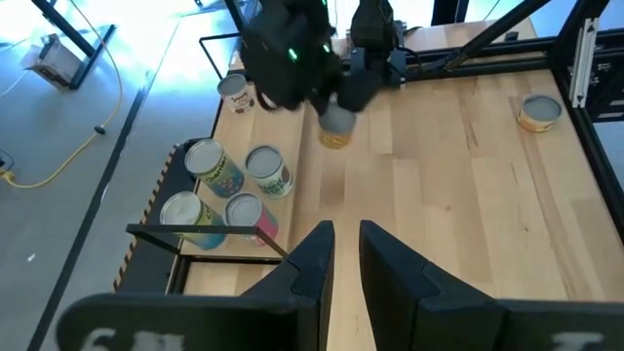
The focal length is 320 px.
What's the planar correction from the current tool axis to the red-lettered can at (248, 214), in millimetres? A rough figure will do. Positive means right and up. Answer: (-113, -159)
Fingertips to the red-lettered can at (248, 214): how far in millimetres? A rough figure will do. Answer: 390
